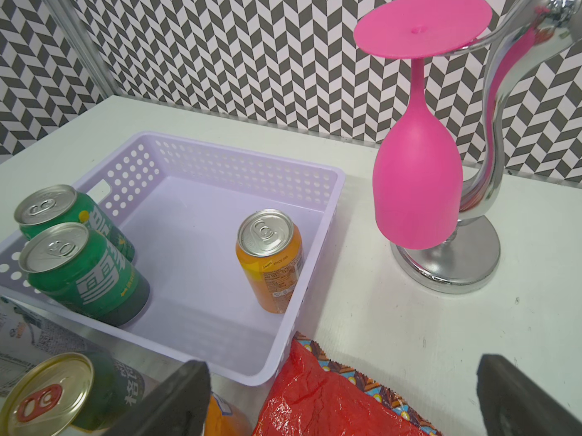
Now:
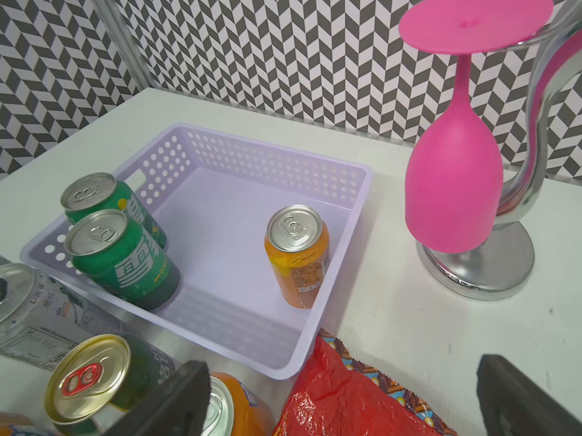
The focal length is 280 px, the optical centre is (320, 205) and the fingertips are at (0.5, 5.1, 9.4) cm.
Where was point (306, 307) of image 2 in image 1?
[282, 311]
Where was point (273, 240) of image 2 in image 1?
[244, 246]
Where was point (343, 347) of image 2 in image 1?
[319, 349]
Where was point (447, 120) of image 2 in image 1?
[406, 123]
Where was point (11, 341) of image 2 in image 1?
out of view
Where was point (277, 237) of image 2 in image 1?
[248, 242]
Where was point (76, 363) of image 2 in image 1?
[33, 386]
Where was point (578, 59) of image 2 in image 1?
[524, 62]
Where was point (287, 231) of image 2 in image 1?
[258, 236]
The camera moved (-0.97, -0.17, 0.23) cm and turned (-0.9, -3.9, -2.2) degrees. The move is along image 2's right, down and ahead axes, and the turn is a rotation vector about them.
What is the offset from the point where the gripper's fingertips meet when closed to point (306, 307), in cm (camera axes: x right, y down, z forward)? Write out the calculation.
Same point in image 1: (282, 311)
Lens distortion: small
With the camera's turn undone = (282, 311) rotated by (0.9, 3.9, 2.2) degrees = (298, 304)
Parallax in x = 298 - 306 = -8 px, too small to triangulate
Depth by eye ≈ 32.5 cm
Right of the camera ≈ -1.7 cm
Down from the camera ≈ 11.1 cm
Offset = (right, down, depth) - fingertips = (-1.7, 11.1, 32.5) - (0.5, 5.1, 9.4) = (-2.2, 6.0, 23.1) cm
Between the fingers? no
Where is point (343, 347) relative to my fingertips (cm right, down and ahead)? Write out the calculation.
Same point in image 1: (319, 349)
Lens distortion: small
With the camera's turn undone = (319, 349) rotated by (0.9, 3.9, 2.2) degrees = (333, 344)
Parallax in x = 333 - 343 = -10 px
Pixels from centre = 333 - 320 = 13 px
Depth = (focal length × move right - pixels from centre × move ahead) / parallax = (280 × (-0.97) - 13 × 0.23) / (-10) = (-271.6 - 2.99) / (-10) = -274.59 / (-10) = 27.5 cm
Right of the camera ≈ 2.2 cm
Down from the camera ≈ 13.0 cm
Offset = (right, down, depth) - fingertips = (2.2, 13.0, 27.5) - (0.5, 5.1, 9.4) = (1.7, 7.9, 18.1) cm
Between the fingers? no
